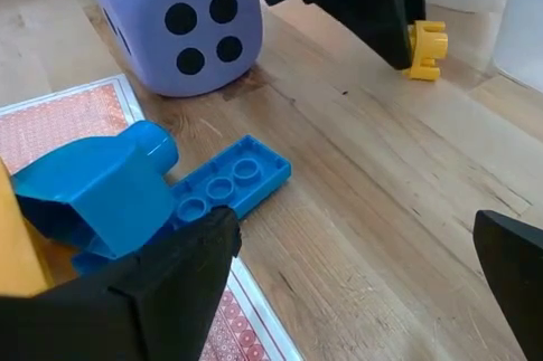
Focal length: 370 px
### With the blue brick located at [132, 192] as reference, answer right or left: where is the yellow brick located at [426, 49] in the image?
right

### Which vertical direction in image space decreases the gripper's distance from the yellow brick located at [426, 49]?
up

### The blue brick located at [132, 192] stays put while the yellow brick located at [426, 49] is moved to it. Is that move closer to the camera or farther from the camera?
closer

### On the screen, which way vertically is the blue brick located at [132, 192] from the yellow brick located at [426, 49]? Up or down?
down

